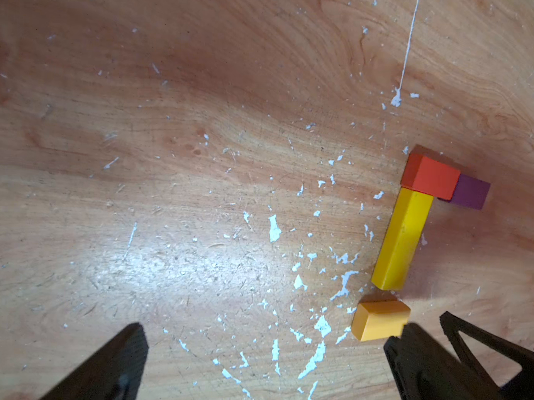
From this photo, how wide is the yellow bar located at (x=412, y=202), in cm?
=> ~3.2 centimeters.
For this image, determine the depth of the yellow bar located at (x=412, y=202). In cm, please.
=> ~23.0 centimeters.
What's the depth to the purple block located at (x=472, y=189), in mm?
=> ~261 millimeters.
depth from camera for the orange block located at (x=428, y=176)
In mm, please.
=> ~229 millimeters.
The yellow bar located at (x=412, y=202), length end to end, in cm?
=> ~8.9 centimeters.
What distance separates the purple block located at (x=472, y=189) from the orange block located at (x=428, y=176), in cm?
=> ~7.2 centimeters.
